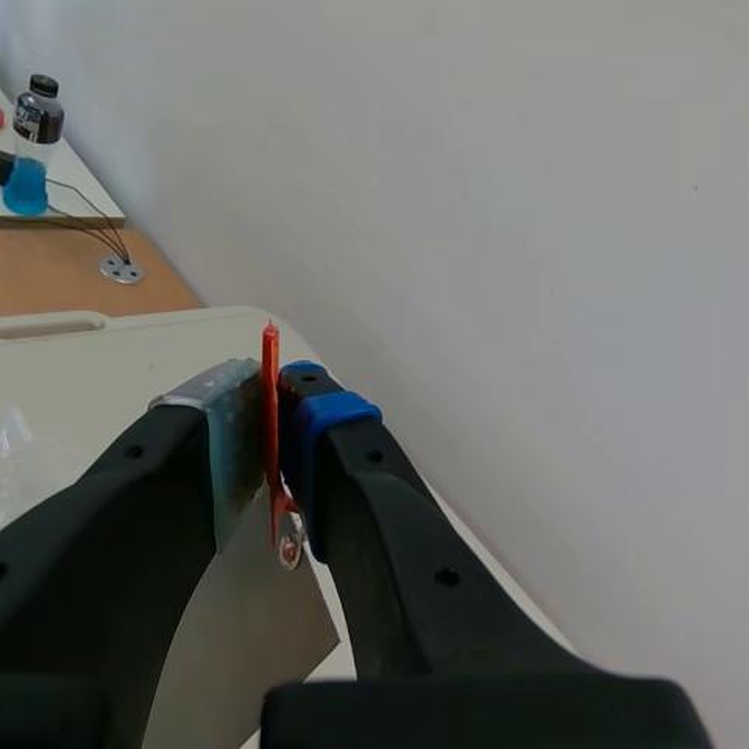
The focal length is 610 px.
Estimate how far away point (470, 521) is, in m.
0.76
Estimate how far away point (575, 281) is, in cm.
62.7
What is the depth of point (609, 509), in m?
0.64
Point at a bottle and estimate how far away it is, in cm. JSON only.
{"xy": [36, 110], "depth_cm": 91.4}
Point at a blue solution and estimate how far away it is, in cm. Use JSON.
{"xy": [27, 198], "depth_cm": 101.7}
